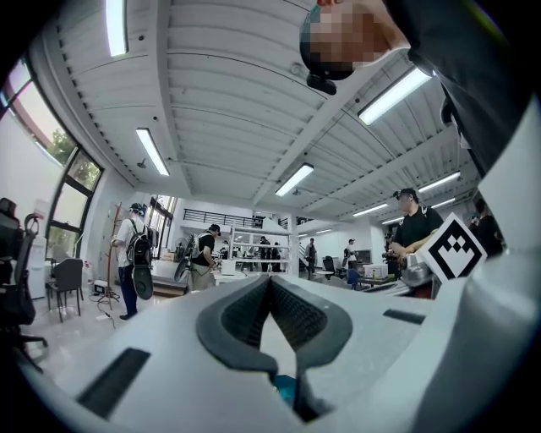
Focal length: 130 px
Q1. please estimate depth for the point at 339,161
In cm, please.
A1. 222.0

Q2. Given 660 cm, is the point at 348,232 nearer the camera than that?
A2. Yes.

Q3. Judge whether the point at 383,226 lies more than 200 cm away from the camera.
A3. Yes.

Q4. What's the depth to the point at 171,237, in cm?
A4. 578.3

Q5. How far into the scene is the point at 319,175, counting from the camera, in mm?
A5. 2748

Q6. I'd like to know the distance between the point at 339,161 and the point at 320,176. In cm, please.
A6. 61.3

